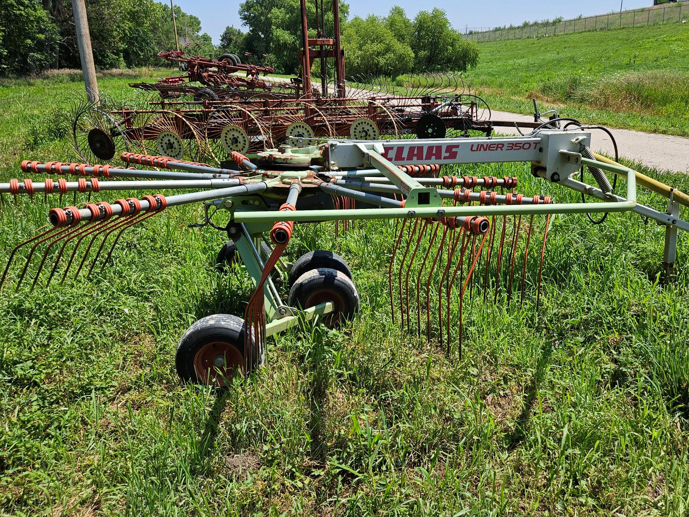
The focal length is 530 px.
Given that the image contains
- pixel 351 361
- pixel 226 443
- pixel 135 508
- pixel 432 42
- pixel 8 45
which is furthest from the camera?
pixel 8 45

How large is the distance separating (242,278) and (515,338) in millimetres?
2313

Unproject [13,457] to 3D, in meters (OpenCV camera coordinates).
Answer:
(-1.68, 1.02, 2.77)

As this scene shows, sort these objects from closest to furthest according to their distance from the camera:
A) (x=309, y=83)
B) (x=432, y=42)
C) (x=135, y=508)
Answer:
1. (x=135, y=508)
2. (x=309, y=83)
3. (x=432, y=42)

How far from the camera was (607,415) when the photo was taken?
109 inches

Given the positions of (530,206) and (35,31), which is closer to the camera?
(530,206)

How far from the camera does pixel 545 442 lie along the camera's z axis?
2.73 m

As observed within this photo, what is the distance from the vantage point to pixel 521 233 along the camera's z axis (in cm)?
542

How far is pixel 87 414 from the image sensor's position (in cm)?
308

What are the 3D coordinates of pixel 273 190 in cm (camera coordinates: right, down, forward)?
(-47, -45, 356)

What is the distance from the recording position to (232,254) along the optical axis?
494 centimetres

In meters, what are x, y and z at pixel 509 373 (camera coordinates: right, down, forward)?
(1.06, 0.74, 3.29)

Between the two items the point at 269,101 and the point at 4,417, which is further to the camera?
the point at 269,101

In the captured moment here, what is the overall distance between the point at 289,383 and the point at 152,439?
2.65 ft

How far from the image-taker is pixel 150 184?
3201 millimetres

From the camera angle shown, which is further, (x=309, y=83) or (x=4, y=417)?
(x=309, y=83)

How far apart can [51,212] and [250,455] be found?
1514mm

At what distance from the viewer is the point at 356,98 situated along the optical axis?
9.92 meters

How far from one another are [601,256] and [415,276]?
1.77m

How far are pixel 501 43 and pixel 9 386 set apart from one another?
2470 inches

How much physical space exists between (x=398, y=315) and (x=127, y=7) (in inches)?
1583

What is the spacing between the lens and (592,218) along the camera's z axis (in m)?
5.73

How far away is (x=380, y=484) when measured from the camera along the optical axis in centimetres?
254
